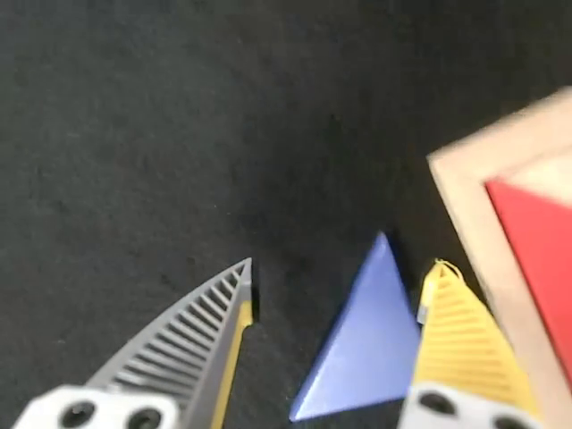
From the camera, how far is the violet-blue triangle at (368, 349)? 4.9 inches.
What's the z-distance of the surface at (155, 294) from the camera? 5.3 inches.
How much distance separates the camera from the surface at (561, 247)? 4.3 inches.
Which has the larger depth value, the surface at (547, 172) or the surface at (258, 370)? The surface at (258, 370).
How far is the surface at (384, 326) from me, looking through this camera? 4.8 inches.
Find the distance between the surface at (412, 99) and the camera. 4.3 inches.
